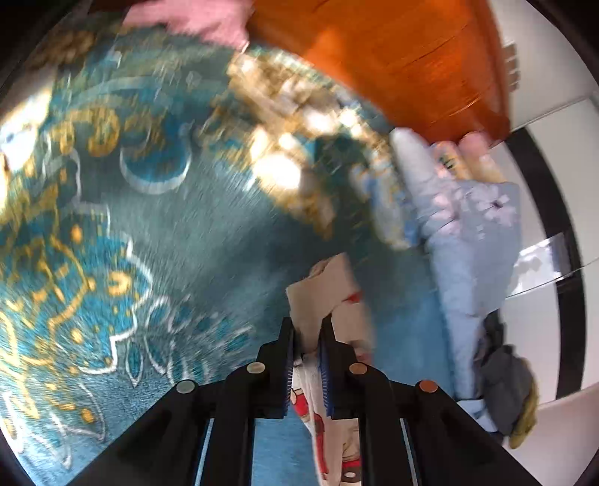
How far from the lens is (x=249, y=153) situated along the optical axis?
0.602 feet

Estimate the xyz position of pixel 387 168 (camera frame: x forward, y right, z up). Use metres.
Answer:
(0.402, 0.164, 0.185)

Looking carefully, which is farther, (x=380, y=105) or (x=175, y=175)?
(x=380, y=105)

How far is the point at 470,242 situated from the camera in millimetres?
517

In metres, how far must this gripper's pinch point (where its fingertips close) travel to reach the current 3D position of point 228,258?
0.06

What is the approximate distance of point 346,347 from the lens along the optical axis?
0.10m

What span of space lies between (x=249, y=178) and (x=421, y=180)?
0.37 m

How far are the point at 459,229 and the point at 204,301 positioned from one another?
470 mm

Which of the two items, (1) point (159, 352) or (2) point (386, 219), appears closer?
(1) point (159, 352)

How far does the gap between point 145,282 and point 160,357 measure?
4.1 centimetres

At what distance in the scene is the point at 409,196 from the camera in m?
0.42

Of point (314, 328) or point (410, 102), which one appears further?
point (410, 102)

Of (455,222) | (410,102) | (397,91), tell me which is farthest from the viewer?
(410,102)

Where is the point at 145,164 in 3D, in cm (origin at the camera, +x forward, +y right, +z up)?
(11.7, -10.5, 6.6)

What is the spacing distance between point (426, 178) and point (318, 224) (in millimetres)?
316

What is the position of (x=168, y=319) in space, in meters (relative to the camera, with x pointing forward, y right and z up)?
(0.106, -0.073, -0.030)

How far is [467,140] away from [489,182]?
0.23 metres

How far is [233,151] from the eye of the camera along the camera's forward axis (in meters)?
0.17

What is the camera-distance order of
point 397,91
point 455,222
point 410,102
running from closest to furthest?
point 455,222, point 397,91, point 410,102

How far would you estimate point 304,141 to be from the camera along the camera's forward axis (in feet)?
0.81

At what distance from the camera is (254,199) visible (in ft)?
0.57

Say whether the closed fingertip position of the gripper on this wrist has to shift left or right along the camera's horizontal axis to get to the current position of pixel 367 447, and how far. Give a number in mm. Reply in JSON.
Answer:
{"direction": "right", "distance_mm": 17}

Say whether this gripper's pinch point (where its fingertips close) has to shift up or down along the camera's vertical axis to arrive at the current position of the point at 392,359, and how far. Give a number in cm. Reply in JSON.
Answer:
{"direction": "down", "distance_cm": 7.6}

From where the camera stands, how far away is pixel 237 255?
149mm

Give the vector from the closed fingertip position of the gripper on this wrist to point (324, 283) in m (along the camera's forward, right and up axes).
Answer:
(0.006, 0.013, 0.022)

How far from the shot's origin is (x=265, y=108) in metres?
0.22

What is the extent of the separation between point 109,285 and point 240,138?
0.16 meters
